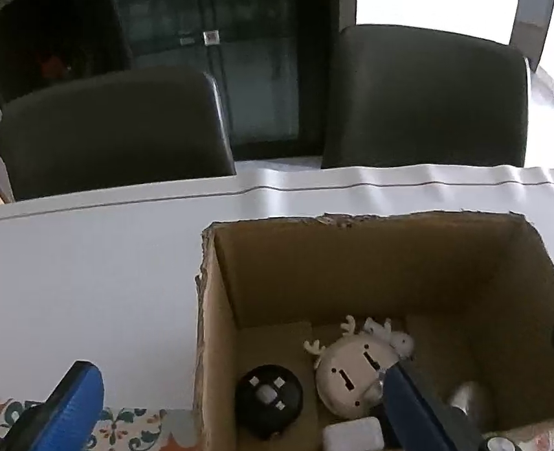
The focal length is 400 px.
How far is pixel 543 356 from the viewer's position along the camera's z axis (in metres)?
0.226

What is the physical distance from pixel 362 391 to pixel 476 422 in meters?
0.106

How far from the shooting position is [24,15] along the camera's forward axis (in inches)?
65.10

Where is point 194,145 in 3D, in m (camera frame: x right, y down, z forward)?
(-0.111, -0.110, 0.527)

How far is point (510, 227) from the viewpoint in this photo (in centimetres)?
26.1

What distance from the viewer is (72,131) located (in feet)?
1.688

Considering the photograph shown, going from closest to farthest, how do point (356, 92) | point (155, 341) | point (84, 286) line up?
point (155, 341) → point (84, 286) → point (356, 92)

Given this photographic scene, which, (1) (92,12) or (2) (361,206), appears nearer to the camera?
(2) (361,206)

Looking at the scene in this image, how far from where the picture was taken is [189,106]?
19.95 inches

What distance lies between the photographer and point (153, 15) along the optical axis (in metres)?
1.172

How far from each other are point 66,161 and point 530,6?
365.8 cm

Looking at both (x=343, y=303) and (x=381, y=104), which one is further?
(x=381, y=104)

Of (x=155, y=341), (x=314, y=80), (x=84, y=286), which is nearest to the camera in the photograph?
(x=155, y=341)

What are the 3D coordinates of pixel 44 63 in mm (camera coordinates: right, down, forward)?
(-1339, -992, 1923)

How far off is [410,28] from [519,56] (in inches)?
8.39

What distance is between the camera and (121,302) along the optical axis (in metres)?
0.392

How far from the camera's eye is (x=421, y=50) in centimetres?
59.6

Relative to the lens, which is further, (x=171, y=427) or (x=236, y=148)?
(x=236, y=148)

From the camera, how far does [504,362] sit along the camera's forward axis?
28.0 centimetres

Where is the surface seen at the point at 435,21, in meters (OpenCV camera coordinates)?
(0.543, -0.690, 1.142)

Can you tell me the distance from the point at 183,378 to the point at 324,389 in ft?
0.431

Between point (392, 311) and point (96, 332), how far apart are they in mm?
295

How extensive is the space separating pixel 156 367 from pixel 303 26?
1.244m
